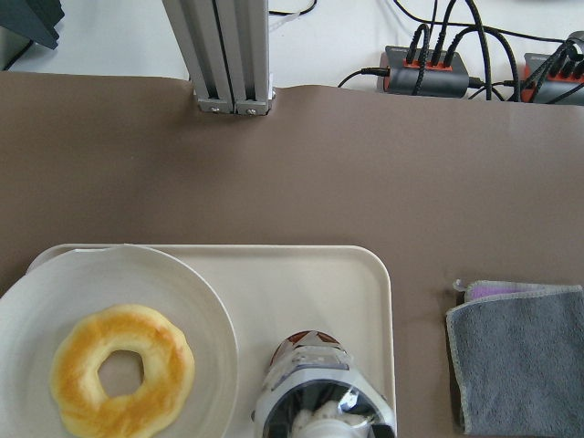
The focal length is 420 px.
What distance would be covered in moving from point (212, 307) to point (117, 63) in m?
0.341

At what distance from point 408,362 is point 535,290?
0.129 meters

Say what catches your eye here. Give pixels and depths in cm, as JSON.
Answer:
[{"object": "grey cloth", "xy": [520, 357], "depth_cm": 35.9}, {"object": "bottle", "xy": [314, 391], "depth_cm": 17.8}, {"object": "tray", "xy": [319, 283], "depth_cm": 36.8}]

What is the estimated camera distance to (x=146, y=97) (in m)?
0.392

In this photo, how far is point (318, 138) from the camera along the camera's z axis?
39.3 centimetres

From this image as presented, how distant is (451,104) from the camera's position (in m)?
0.406

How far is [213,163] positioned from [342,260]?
0.145 meters

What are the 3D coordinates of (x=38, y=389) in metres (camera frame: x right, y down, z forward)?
(-0.202, 0.136, 0.333)

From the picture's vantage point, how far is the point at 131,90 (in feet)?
1.289

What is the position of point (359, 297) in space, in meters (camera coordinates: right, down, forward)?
(0.058, 0.069, 0.368)

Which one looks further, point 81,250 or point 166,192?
point 166,192

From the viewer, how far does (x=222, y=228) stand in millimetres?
374

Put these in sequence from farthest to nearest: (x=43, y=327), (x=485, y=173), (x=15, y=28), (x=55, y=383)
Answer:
(x=15, y=28)
(x=485, y=173)
(x=43, y=327)
(x=55, y=383)

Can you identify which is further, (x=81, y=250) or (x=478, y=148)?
(x=478, y=148)

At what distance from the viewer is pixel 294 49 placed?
0.523m

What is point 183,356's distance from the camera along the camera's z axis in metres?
0.326

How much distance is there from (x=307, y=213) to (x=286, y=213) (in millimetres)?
18

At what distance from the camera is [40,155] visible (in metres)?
0.379
